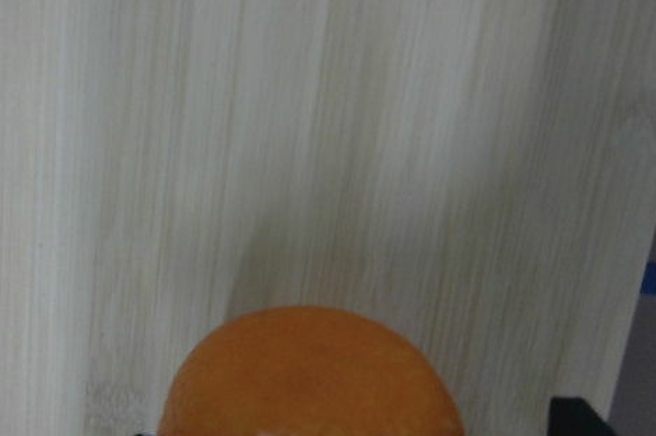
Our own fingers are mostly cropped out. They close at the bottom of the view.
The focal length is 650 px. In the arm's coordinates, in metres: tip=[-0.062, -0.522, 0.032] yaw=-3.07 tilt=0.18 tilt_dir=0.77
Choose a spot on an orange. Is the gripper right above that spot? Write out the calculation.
Orange: at (319, 421)
Spot straight below the gripper: (349, 380)
Error right in the image ≈ -0.002 m
Error up in the image ≈ 0.023 m (measured in the arm's xy plane; from this camera angle, the point appears below the landing spot)
Image right, in the arm's axes = (cos(yaw), sin(yaw)) = (cos(-3.07), sin(-3.07)) = (-0.997, -0.072)
Image up, in the arm's axes = (-sin(yaw), cos(yaw)) = (0.072, -0.997)
Move = error right * image right + error up * image up = -0.002 * (-0.997, -0.072) + 0.023 * (0.072, -0.997) = (0.004, -0.023) m
Target = tip + move = (-0.062, -0.522) + (0.004, -0.023) = (-0.058, -0.545) m
Length of the move = sqrt(0.004^2 + (-0.023)^2) = 0.023 m
Lined up (within 0.02 m)? 0.023 >= 0.02, so no
